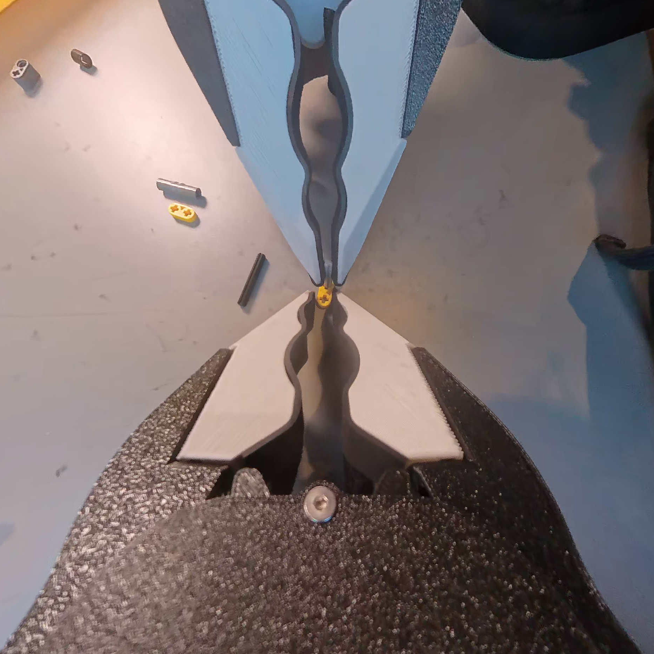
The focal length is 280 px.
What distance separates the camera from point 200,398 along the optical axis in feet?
0.257

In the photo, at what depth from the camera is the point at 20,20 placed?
0.637 ft

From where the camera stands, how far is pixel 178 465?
63 mm

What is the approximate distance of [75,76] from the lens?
0.607 feet

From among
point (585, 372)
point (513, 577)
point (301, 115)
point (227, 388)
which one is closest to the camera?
point (513, 577)

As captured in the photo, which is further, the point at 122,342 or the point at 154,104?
the point at 154,104

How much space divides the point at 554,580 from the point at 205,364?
9.2cm

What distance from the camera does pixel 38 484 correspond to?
134 mm

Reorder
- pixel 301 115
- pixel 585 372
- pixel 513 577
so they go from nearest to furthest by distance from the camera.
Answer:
pixel 513 577, pixel 585 372, pixel 301 115

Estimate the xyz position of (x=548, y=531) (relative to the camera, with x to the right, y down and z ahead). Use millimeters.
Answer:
(41, 37, 52)

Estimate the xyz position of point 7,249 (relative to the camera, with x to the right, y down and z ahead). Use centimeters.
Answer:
(-17.9, -4.4, 15.9)

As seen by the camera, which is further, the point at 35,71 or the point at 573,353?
the point at 35,71

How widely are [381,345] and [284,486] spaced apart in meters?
0.086

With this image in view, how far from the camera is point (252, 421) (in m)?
0.072

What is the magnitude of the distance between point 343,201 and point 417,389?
7.8cm

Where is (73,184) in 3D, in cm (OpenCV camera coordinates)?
(-15.1, -8.5, 16.8)

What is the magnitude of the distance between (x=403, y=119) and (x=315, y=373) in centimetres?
11.3

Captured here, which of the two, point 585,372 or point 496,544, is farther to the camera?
point 585,372

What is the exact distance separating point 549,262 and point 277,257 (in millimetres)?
155

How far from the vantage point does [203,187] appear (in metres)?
0.169

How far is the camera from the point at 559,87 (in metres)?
0.187

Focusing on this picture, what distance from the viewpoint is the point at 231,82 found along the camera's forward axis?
92 millimetres

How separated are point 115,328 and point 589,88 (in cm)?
33.1
